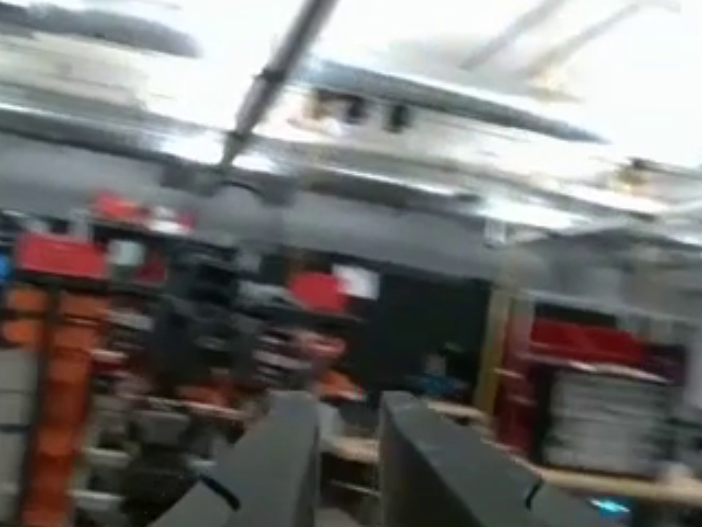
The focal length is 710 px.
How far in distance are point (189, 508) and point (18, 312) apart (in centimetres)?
287.5

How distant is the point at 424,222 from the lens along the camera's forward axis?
539.1 cm

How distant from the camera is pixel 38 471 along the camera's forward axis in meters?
2.50

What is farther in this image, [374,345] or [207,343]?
[374,345]

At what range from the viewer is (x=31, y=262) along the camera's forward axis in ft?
8.44

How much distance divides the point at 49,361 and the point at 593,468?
6.841 ft

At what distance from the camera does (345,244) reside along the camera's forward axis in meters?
5.23

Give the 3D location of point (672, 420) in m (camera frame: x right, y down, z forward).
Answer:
(1.212, 0.603, 2.819)

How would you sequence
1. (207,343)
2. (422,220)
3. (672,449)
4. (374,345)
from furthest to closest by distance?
(422,220) > (374,345) > (672,449) > (207,343)

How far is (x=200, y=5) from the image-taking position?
3.76 m

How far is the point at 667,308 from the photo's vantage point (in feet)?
18.65

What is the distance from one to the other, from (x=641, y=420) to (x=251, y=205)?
3.17 meters

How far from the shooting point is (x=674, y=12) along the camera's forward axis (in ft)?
11.67

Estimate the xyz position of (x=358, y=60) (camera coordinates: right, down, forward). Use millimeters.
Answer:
(26, -1124, 4039)

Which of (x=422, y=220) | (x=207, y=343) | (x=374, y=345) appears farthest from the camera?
(x=422, y=220)

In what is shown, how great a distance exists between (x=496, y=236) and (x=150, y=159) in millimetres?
2647

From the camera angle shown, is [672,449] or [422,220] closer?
[672,449]

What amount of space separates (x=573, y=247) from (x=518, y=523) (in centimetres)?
576.5

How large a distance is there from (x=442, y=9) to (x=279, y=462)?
12.450 ft

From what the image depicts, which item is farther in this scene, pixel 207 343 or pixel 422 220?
pixel 422 220

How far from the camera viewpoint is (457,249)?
5.42 m

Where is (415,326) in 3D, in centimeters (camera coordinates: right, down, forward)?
(42.1, 43.1, 489.5)

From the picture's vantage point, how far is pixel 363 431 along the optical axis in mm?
2712
